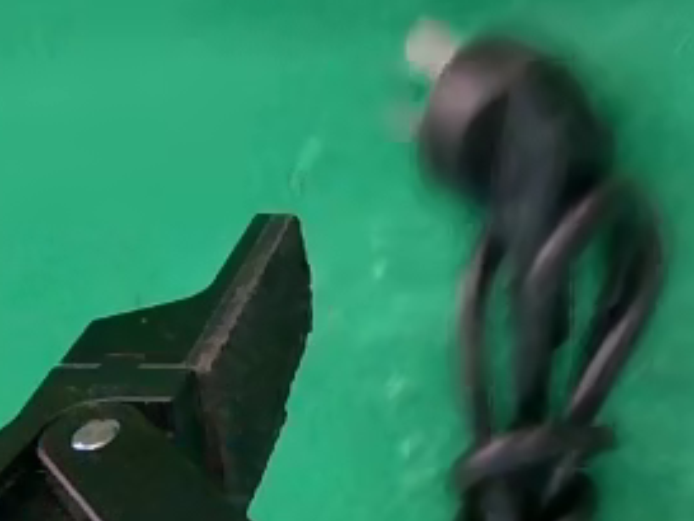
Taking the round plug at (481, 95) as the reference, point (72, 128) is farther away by 5.0 cm.
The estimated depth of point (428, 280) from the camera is 25.0 cm.
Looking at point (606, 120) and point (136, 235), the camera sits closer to point (606, 120).
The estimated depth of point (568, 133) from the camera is 21.6 cm.
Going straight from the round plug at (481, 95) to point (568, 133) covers 1.9 cm.
